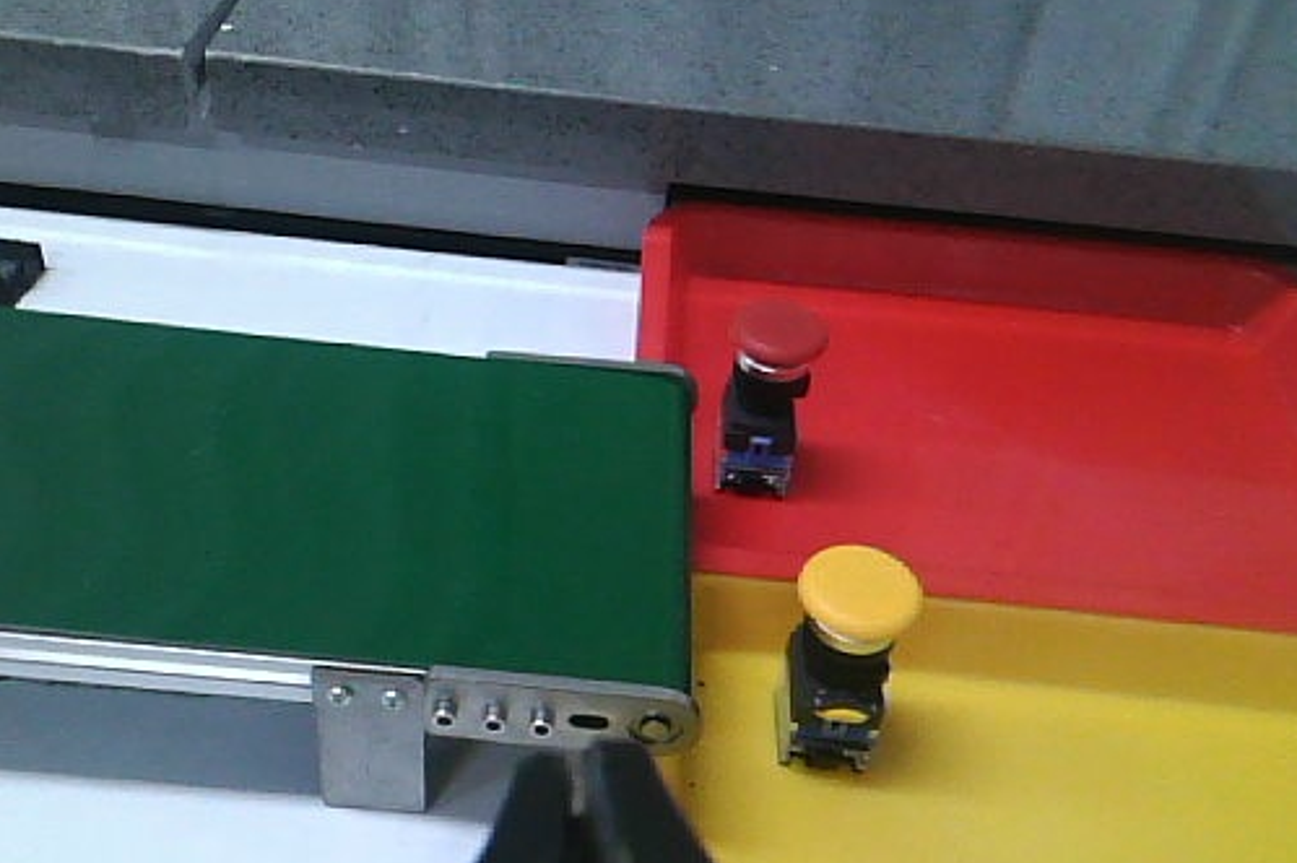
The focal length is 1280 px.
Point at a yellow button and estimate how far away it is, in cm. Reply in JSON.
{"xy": [859, 593], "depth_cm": 39.1}
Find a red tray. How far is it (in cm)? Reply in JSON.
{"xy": [1066, 425], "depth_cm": 57.8}
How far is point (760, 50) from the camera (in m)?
0.632
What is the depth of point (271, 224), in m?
0.655
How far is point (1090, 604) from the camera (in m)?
0.454
